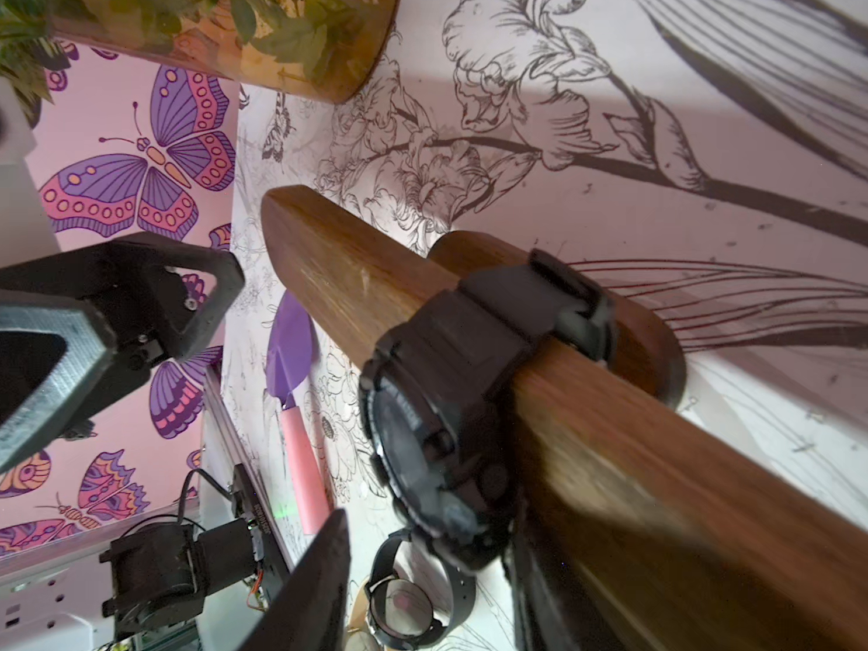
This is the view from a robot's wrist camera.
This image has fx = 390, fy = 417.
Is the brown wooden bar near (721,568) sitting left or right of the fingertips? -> Right
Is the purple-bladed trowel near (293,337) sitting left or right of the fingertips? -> Left
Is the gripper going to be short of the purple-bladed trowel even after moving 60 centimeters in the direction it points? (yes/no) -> No
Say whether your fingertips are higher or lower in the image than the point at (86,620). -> Higher
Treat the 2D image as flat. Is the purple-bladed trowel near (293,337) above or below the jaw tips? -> Above
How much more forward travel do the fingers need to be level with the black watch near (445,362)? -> About 1.2 centimeters
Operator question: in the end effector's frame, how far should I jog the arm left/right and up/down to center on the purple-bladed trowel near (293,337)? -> Left 12.7 centimeters; down 9.7 centimeters
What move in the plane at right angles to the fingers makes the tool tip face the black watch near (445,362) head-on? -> Right 0.3 centimeters; up 3.8 centimeters
